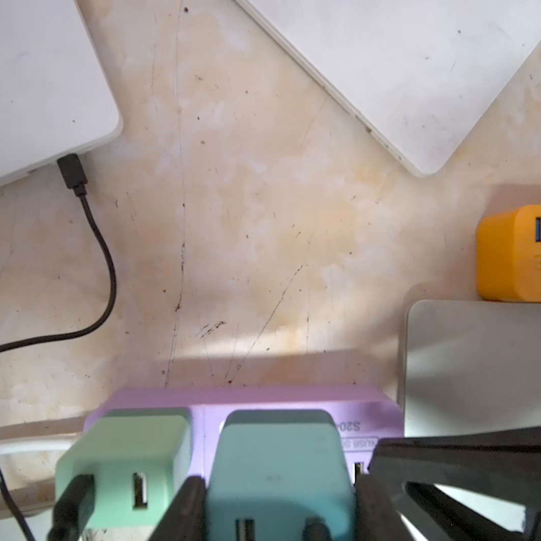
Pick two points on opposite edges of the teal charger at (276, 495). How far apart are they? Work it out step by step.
Physical size ≈ 3.8 cm
Endpoints: (207, 495), (354, 495)
Size in pixels = 354 − 207 = 147 px
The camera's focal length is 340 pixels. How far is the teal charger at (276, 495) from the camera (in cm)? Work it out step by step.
Depth = focal length × physical size / size in pixels = 340 × 3.8 / 147 = 8.8 cm
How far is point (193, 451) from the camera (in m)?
0.17
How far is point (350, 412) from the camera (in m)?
0.17
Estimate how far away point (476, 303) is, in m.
0.20
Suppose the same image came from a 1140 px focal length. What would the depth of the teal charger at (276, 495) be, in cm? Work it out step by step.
Depth = focal length × physical size / size in pixels = 1140 × 3.8 / 147 = 29.5 cm
